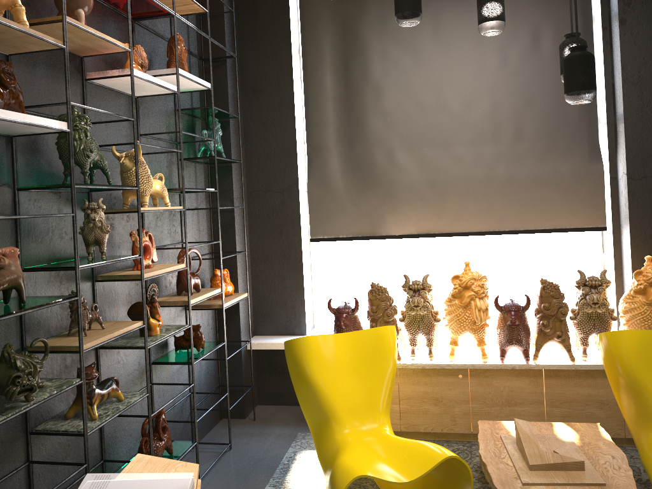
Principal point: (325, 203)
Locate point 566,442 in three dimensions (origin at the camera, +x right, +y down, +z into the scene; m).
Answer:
(1.23, 1.22, 2.87)

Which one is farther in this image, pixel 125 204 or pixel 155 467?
pixel 125 204

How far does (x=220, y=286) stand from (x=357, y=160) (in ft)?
4.63

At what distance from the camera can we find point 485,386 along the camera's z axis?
361cm

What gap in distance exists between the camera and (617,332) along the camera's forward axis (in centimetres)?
282

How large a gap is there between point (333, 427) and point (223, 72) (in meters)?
2.67

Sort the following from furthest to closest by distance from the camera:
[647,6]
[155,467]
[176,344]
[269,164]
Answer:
1. [269,164]
2. [647,6]
3. [176,344]
4. [155,467]

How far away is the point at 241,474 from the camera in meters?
3.39

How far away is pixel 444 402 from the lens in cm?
366

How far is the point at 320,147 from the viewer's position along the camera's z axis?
4.43 m

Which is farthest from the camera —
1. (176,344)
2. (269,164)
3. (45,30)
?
(269,164)

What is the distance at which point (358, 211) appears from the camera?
438 cm

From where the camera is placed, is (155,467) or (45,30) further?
(45,30)

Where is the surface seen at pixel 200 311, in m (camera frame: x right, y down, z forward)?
(-0.89, 0.77, 4.02)

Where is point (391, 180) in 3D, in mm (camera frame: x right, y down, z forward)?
(502, -177, 4291)

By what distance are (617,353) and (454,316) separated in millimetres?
1002

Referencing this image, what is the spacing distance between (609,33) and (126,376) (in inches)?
153

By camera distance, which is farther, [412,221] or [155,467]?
[412,221]

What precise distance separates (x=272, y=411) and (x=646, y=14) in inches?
154

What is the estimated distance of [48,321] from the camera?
2477mm

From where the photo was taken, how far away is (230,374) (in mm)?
4287

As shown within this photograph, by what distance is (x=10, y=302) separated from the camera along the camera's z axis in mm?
2168

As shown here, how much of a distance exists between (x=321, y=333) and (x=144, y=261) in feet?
6.33
